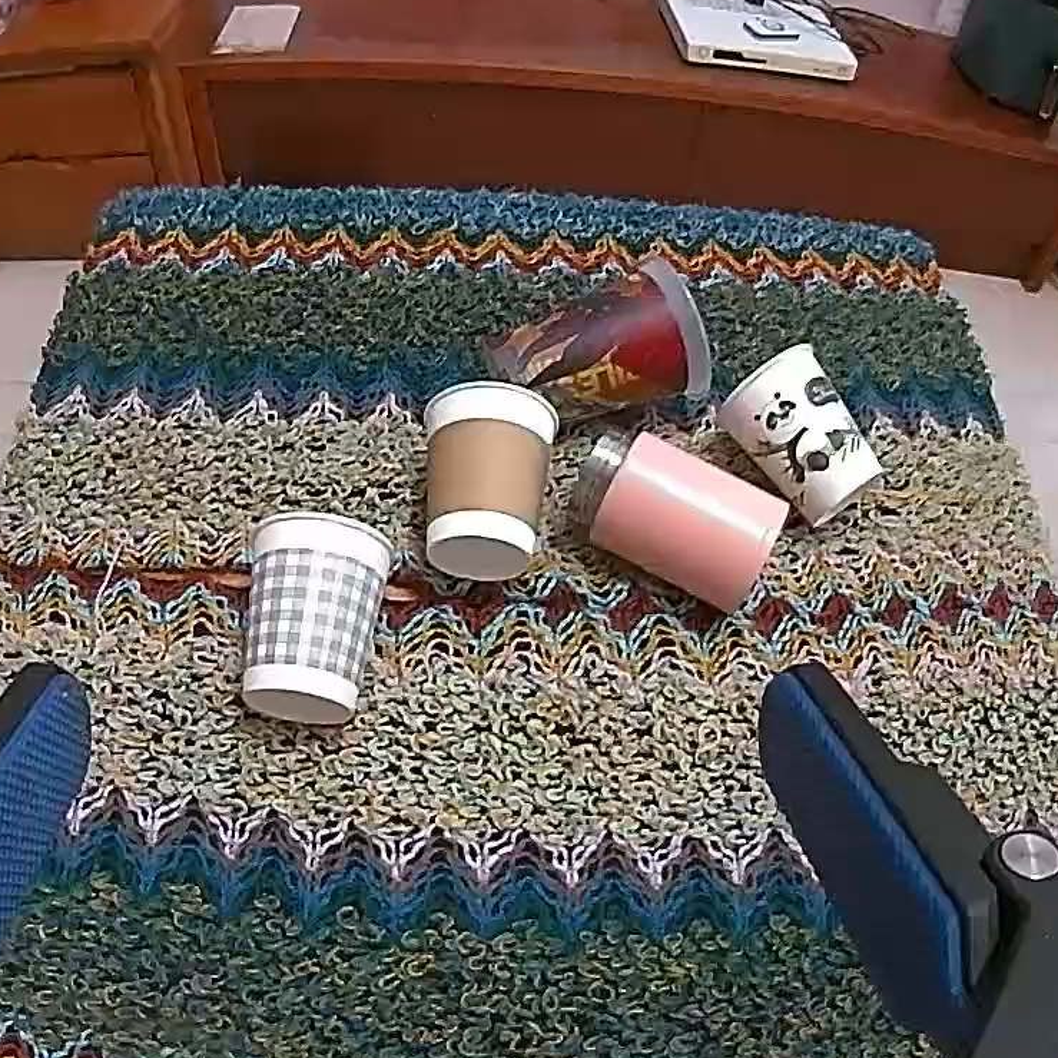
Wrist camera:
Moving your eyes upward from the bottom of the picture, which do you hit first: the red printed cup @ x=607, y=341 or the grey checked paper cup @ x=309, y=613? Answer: The grey checked paper cup.
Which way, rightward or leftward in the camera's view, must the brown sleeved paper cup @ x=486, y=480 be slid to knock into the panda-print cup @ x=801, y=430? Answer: Rightward.
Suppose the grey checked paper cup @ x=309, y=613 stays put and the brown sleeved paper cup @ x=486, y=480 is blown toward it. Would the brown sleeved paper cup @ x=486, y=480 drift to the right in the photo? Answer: No.
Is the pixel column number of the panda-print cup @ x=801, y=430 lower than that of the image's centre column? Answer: No.
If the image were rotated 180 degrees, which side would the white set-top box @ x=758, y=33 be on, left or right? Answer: Left.
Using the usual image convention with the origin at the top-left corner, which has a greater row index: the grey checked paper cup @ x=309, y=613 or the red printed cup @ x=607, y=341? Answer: The grey checked paper cup.
